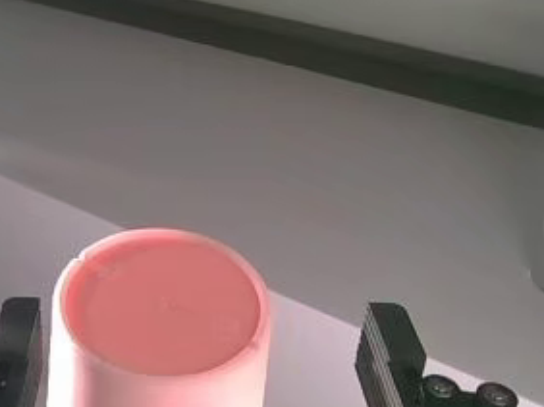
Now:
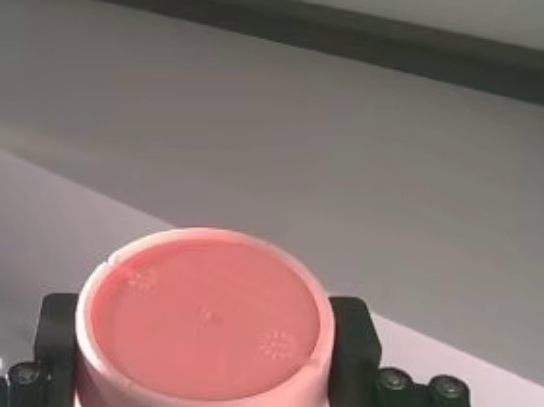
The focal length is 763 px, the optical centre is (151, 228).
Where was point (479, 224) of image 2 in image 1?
[411, 223]
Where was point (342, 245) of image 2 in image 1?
[284, 244]
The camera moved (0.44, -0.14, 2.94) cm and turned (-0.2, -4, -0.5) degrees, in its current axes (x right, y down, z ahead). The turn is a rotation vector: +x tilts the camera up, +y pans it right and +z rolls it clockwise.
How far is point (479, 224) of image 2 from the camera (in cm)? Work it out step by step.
Match in image 1: (411, 223)
Lens distortion: small
Corrected for the turn = (411, 223) rotated by (0.2, 4, 0.5) degrees = (472, 223)
Parallax in x = 472 − 479 = -7 px, too small to triangulate
Depth ≈ 73.3 cm
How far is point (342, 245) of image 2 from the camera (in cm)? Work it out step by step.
Match in image 1: (284, 244)
Lens distortion: small
Corrected for the turn = (284, 244) rotated by (0.2, 4, 0.5) degrees = (340, 243)
Parallax in x = 340 − 342 = -2 px, too small to triangulate
Depth ≈ 74.5 cm
